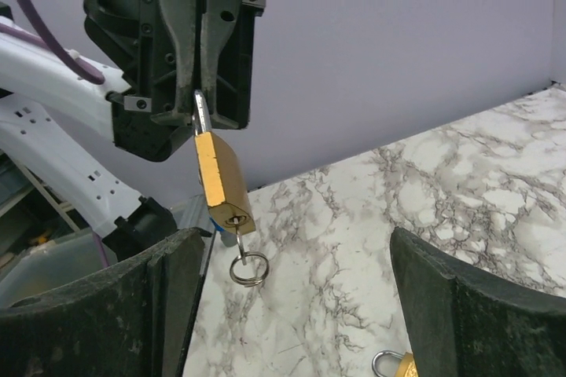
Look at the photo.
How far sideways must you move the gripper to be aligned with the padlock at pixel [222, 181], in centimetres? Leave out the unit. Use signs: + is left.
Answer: 2.4
